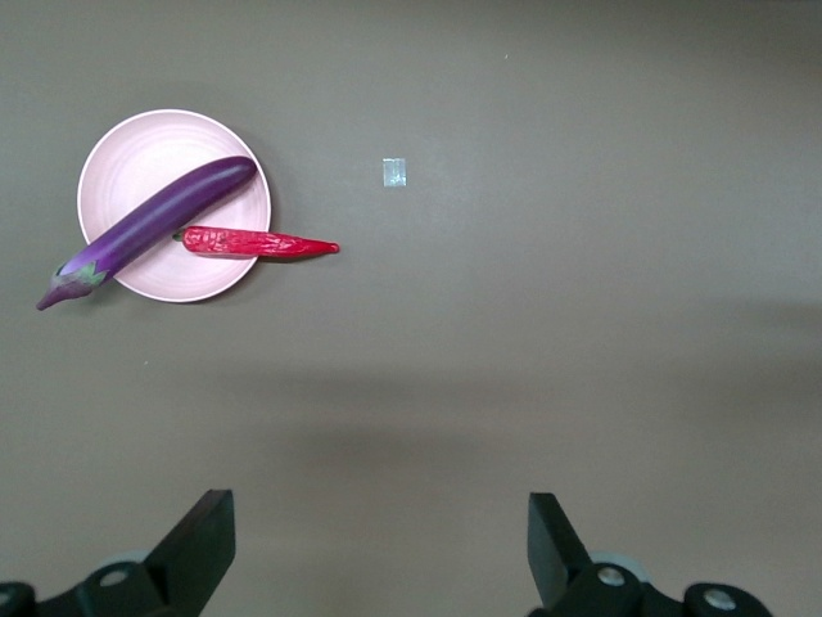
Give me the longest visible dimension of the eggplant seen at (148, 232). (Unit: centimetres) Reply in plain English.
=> At full length, the eggplant seen at (148, 232) measures close to 24.9cm.
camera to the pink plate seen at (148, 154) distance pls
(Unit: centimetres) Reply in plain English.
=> The distance from the camera to the pink plate seen at (148, 154) is 53.1cm.
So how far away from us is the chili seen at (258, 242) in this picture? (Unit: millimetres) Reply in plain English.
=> In camera coordinates, the chili seen at (258, 242) has a depth of 516mm.
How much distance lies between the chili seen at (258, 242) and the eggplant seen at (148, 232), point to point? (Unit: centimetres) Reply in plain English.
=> The vector from the chili seen at (258, 242) to the eggplant seen at (148, 232) has a length of 10.8cm.
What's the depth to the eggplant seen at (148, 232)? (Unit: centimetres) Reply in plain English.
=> In this image, the depth of the eggplant seen at (148, 232) is roughly 49.8cm.
